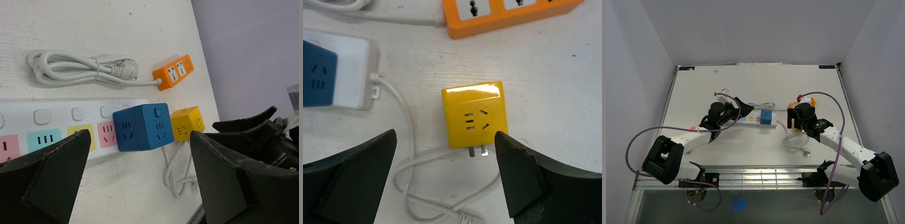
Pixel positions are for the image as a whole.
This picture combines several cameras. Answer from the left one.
Compared with the jaws, the white power strip @ (56, 114) is off to the left.
Moving straight along its axis, the tool tip reaches the level of the blue cube plug @ (142, 126) after 5.2 cm.
The sideways correction needed to align the end effector with the blue cube plug @ (142, 126) is 0.1 cm to the right.
Along the gripper's pointing direction, the white power strip @ (56, 114) lies ahead of the fingertips by 4.7 cm.
